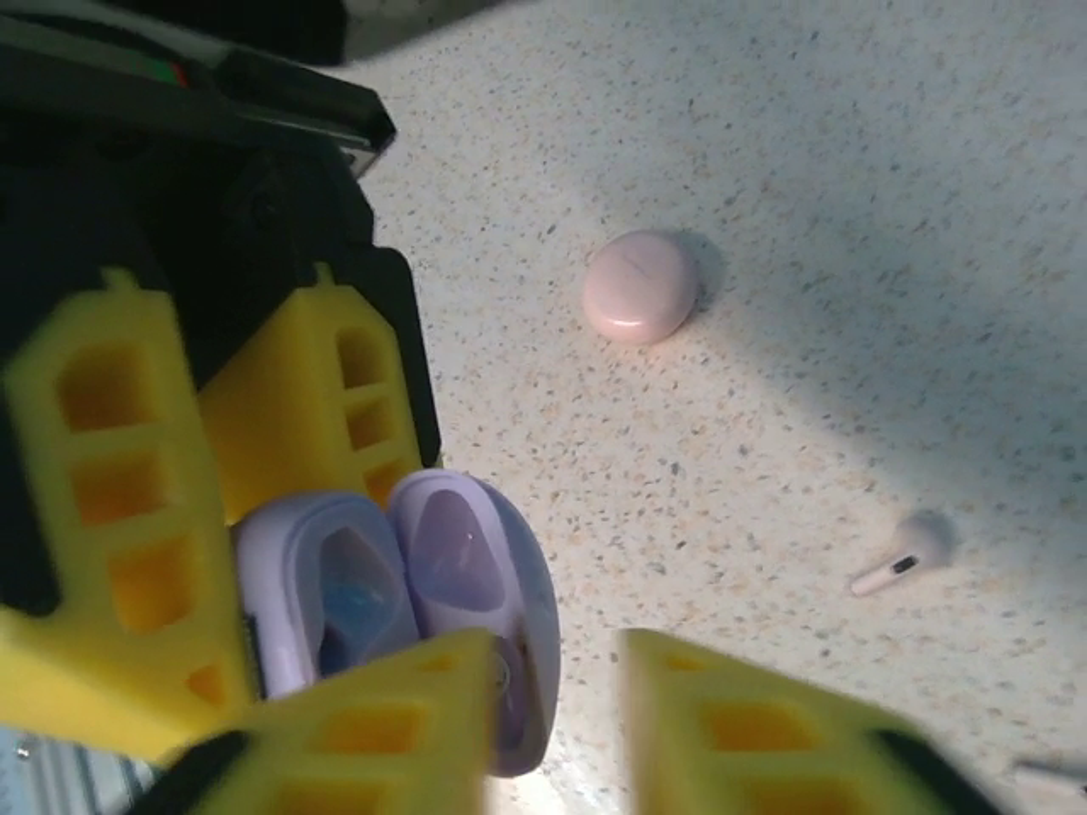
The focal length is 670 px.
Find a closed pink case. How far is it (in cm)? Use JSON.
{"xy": [641, 286], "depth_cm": 26.7}
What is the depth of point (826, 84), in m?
0.279
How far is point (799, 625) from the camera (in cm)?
22.2
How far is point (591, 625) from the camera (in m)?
0.254
